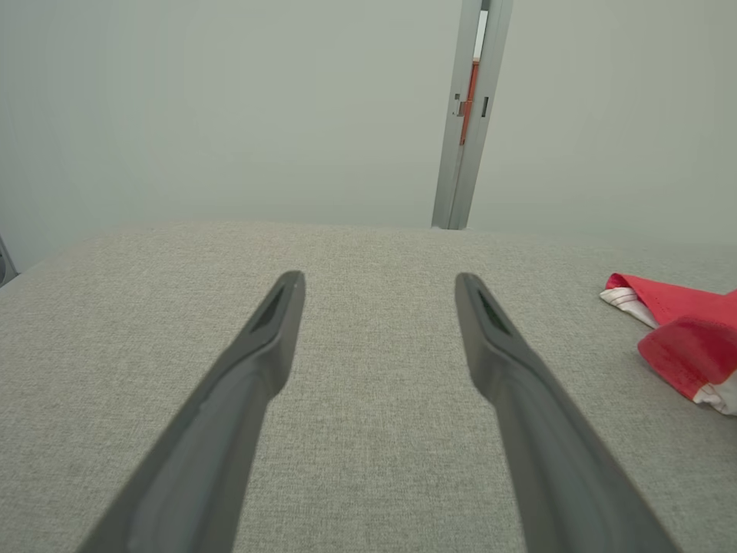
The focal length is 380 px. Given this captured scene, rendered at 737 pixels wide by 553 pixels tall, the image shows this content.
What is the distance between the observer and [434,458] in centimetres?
21.3

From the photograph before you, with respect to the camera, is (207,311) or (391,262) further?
(391,262)

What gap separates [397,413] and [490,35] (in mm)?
648

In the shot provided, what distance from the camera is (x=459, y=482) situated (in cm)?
20.2

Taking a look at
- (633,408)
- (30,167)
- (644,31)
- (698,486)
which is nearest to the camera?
(698,486)

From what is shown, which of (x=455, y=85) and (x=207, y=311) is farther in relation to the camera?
(x=455, y=85)

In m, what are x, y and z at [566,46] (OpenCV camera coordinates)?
(0.338, -0.394, 0.617)

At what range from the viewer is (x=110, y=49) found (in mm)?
612

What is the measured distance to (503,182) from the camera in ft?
2.45

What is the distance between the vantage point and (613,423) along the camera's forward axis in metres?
0.23

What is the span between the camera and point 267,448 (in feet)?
0.70

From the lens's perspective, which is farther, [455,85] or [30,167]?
[30,167]

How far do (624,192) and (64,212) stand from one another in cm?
118.5

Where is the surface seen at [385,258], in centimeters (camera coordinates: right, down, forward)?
(1.8, -2.0, 39.5)

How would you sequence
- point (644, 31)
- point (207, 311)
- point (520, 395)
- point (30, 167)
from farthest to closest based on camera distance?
point (30, 167) → point (644, 31) → point (207, 311) → point (520, 395)

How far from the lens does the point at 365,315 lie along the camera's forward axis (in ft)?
1.01

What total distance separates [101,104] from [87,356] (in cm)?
62.2

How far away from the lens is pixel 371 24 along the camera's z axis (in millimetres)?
601

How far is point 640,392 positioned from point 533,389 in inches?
9.80

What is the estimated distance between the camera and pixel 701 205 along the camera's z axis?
777 mm

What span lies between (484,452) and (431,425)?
0.03 metres

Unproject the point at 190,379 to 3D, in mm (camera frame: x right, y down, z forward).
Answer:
(-118, 68, 247)

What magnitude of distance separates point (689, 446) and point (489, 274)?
7.78 inches
